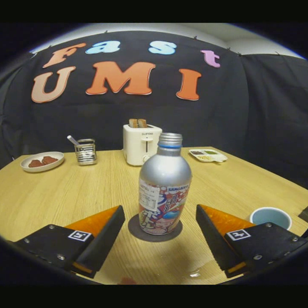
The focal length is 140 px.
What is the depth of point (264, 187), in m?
0.34
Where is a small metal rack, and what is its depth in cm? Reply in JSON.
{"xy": [86, 151], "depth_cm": 45.3}
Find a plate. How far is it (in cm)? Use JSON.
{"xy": [42, 161], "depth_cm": 41.4}
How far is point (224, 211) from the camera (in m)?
0.26
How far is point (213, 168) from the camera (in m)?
0.49
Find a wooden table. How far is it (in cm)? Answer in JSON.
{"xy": [50, 192], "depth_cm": 27.6}
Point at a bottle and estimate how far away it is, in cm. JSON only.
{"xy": [164, 188], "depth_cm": 15.0}
